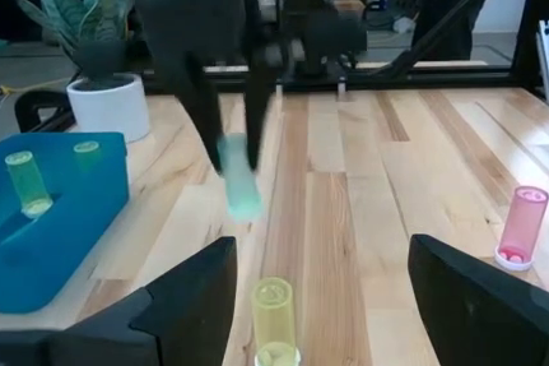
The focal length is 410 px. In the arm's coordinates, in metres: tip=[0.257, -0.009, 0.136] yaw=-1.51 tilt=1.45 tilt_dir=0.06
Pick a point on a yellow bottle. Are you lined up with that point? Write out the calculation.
Yellow bottle: pixel (273, 329)
Spot straight below the gripper: below the picture
Gap right in the picture ≈ -0.021 m
Gap up in the picture ≈ 0.076 m
Picture right, in the arm's axes = (cos(yaw), sin(yaw)) = (cos(-1.51), sin(-1.51)) = (0.061, -0.998)
Picture up, in the arm's axes = (-sin(yaw), cos(yaw)) = (0.998, 0.061)
Move = gap right × picture right + gap up × picture up = -0.021 × (0.061, -0.998) + 0.076 × (0.998, 0.061) = (0.075, 0.026) m
Goal = tip + move = (0.257, -0.009) + (0.075, 0.026) = (0.332, 0.017) m
Length of the move = √(0.075² + 0.026²) = 0.079 m
Lined up (within 0.02 m)? 0.079 ≥ 0.02, so no
